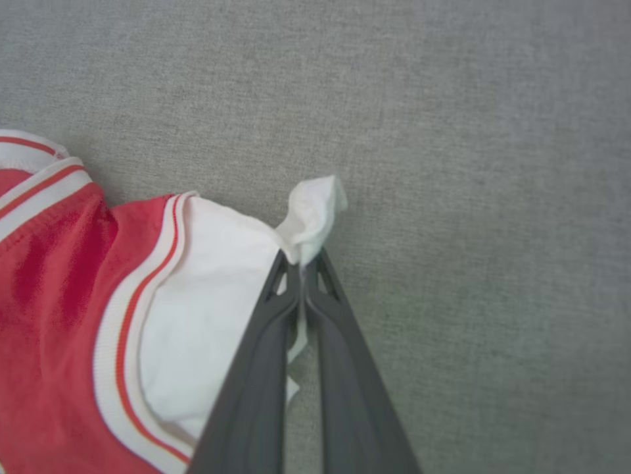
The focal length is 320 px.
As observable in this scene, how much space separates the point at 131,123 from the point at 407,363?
0.18 metres

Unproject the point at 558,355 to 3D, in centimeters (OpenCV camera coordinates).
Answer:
(9.6, 4.7, 12.9)

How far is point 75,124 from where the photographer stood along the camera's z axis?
0.17m

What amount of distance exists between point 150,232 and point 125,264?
0.058 ft

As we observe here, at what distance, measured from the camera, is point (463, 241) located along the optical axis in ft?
0.45

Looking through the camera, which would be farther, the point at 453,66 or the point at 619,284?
the point at 453,66

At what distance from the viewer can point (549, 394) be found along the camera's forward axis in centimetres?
12.8

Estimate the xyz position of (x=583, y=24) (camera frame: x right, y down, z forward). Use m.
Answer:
(0.128, -0.101, 0.150)

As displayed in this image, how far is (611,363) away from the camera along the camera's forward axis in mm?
127

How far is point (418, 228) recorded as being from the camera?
14.1cm

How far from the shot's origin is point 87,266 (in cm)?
13.4

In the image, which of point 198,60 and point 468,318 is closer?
point 468,318

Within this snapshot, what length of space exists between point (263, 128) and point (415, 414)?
0.14 m

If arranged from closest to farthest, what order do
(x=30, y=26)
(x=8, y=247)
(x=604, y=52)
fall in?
(x=8, y=247) < (x=604, y=52) < (x=30, y=26)

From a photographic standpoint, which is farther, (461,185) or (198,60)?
(198,60)

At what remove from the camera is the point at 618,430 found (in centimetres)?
12.4

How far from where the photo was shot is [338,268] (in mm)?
141

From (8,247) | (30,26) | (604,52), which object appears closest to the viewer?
(8,247)

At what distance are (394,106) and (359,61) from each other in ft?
0.10

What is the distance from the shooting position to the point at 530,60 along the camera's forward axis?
148mm

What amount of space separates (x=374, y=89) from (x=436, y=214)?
0.07 metres

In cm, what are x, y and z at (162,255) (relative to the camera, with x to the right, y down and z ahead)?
(-6.4, 0.7, 13.1)

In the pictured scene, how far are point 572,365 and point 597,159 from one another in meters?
0.09
